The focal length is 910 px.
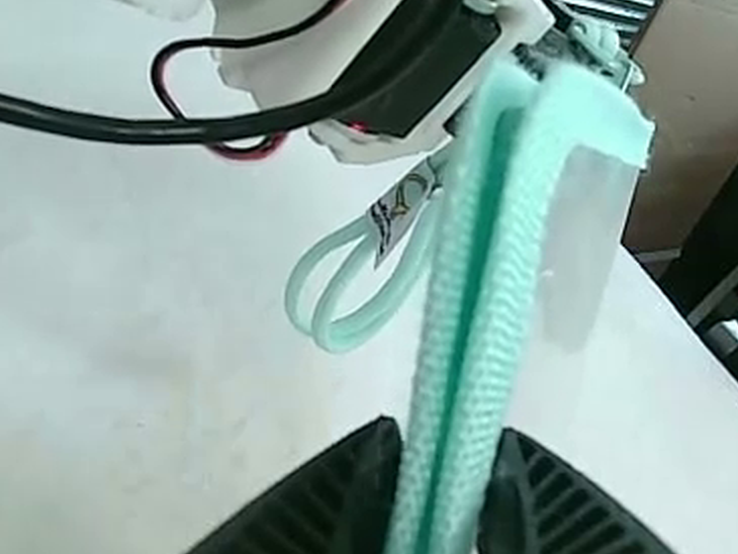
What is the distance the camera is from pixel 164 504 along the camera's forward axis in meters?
0.304

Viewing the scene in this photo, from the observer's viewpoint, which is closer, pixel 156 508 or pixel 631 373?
pixel 156 508

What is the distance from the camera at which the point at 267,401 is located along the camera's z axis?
34.9 centimetres

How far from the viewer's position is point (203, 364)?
346mm

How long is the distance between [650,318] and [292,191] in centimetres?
21.7

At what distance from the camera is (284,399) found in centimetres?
35.3

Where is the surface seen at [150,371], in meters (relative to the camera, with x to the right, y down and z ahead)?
(-0.077, 0.034, 0.335)

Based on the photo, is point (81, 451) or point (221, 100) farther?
point (221, 100)

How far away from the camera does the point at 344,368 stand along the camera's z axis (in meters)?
0.379

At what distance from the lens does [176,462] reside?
315mm

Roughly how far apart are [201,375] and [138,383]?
23 mm

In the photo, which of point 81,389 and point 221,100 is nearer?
point 81,389

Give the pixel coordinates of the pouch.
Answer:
(466,292)

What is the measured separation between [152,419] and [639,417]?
241 millimetres

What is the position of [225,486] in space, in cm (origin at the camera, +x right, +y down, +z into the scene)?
(-4.9, 7.2, 31.8)

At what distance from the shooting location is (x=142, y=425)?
0.319 m

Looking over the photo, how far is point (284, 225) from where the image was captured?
1.386 ft

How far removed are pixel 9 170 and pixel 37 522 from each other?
14.7cm
